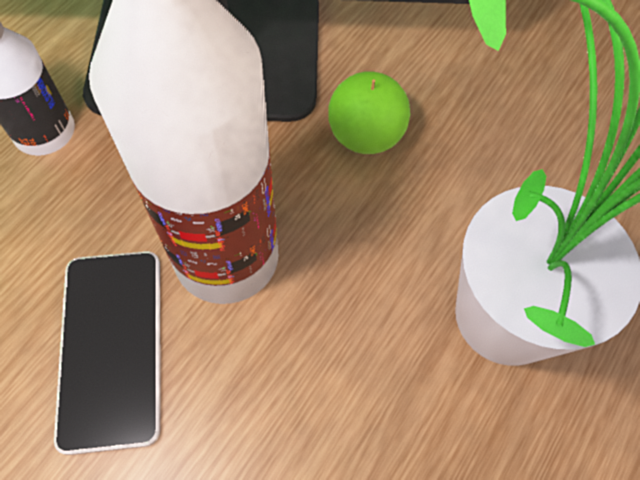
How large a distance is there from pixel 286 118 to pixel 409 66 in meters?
0.14

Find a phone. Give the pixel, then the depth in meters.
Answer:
(109, 354), 0.491 meters

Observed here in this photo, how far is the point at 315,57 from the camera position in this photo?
2.038ft

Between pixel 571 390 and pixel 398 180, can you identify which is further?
pixel 398 180

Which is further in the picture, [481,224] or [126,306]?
[126,306]

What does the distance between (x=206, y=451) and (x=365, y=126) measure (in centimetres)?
28.6

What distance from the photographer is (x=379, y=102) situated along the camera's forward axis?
531mm

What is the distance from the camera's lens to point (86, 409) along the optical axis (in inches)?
18.60

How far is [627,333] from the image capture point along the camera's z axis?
20.31 inches

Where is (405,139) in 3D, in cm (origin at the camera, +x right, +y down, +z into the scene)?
(7.9, -9.3, 59.4)

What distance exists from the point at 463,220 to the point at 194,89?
0.32m

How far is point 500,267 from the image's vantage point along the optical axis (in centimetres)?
42.2

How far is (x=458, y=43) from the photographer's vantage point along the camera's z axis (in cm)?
64.6

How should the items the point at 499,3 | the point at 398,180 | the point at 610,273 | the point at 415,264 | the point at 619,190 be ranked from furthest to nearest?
1. the point at 398,180
2. the point at 415,264
3. the point at 610,273
4. the point at 619,190
5. the point at 499,3

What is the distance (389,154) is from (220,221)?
0.24 meters

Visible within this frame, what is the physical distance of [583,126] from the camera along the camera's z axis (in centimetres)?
60.5

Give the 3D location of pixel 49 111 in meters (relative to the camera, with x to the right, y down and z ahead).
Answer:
(-0.230, -0.109, 0.542)

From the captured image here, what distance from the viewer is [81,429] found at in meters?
0.47
